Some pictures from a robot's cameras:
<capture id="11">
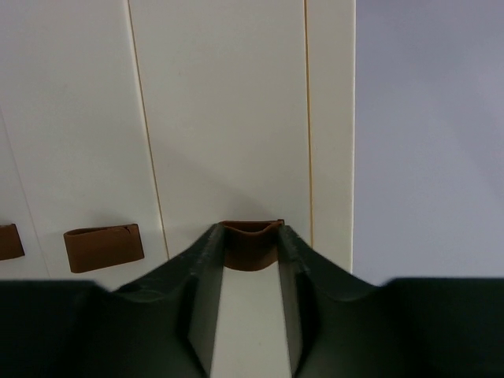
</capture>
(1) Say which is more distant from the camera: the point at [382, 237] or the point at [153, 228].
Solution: The point at [382, 237]
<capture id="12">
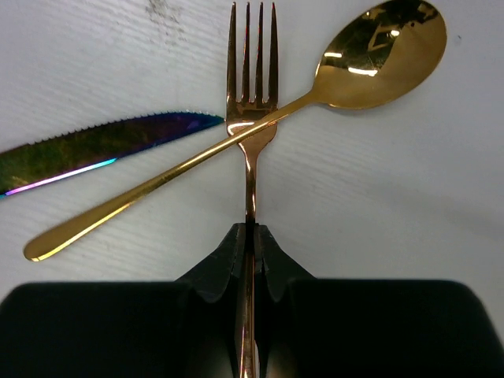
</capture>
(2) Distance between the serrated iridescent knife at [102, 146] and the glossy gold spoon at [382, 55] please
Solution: 13.3 cm
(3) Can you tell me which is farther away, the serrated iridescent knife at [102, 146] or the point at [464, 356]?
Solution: The serrated iridescent knife at [102, 146]
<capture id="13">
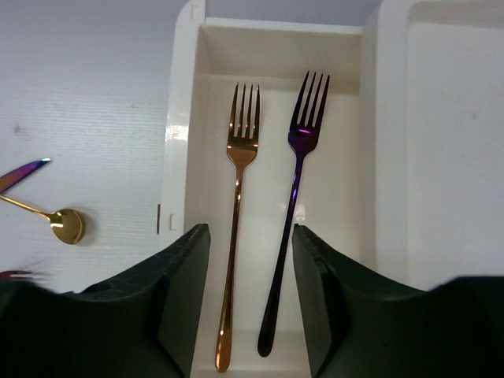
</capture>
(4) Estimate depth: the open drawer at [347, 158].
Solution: 23.8 cm
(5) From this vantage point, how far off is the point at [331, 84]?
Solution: 23.0 cm
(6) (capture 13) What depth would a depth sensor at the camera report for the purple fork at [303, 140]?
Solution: 23.8 cm
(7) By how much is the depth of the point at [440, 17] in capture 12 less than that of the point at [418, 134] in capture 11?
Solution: 30.2 cm
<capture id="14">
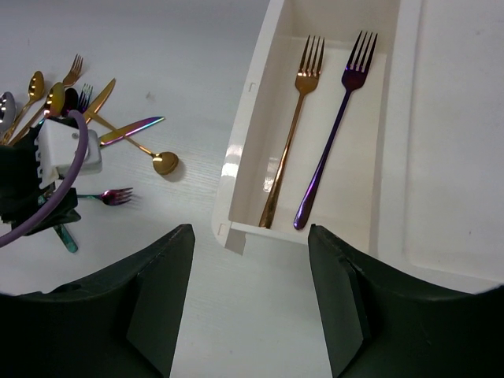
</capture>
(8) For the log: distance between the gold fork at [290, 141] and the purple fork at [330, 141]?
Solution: 4.0 cm
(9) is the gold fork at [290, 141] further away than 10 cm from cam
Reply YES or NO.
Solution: YES
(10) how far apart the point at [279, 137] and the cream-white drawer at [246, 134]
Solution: 6.9 cm
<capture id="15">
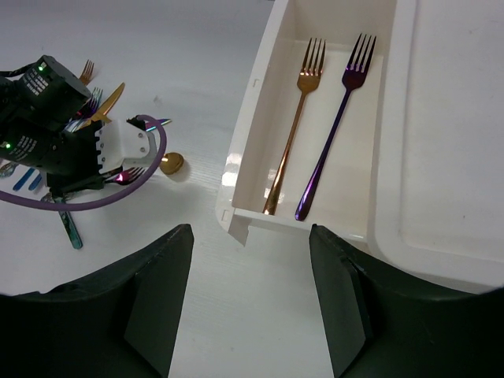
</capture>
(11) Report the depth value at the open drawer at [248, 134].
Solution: 26.3 cm
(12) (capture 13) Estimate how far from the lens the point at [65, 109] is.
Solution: 38.4 cm
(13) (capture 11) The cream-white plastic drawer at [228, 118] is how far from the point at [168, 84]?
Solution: 3.1 cm
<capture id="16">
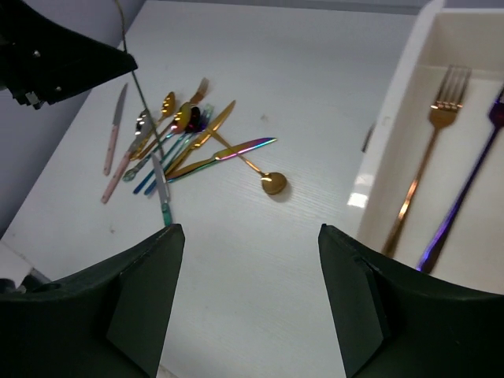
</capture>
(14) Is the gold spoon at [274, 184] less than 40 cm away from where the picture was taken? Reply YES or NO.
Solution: NO
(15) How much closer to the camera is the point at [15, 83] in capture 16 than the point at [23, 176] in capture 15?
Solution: 29.3 cm
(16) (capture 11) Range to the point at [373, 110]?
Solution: 43.8 cm
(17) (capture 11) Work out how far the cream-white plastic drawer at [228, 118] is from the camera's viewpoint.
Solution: 14.1 cm
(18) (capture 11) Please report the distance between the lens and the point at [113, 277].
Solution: 17.1 cm
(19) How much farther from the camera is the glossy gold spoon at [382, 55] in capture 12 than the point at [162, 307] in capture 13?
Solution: 5.9 cm
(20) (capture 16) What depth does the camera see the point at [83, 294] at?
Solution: 6.6 cm
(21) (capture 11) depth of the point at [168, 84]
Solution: 13.9 cm
